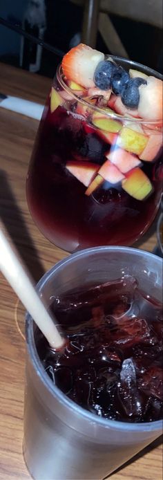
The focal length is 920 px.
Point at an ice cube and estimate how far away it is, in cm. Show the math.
Pixel: (129, 390)
Endpoints: (126, 359), (132, 417)
Apparent size = √((132 - 126)² + (417 - 359)²) = 58 px
Actual size ≈ 3.2 cm
Depth = focal length × actual size / apparent size = 920 × 3.2 / 58 = 50.8 cm
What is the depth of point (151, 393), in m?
0.50
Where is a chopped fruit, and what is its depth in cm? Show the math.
Pixel: (81, 64)
Endpoints: (75, 81), (88, 46)
Apparent size = √((88 - 75)² + (81 - 46)²) = 37 px
Actual size ≈ 2.3 cm
Depth = focal length × actual size / apparent size = 920 × 2.3 / 37 = 57.2 cm
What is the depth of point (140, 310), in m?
0.54
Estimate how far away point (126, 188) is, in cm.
57.0
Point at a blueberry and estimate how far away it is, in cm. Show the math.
Pixel: (132, 93)
Endpoints: (127, 106), (137, 77)
Apparent size = √((137 - 127)² + (106 - 77)²) = 31 px
Actual size ≈ 1.9 cm
Depth = focal length × actual size / apparent size = 920 × 1.9 / 31 = 56.4 cm
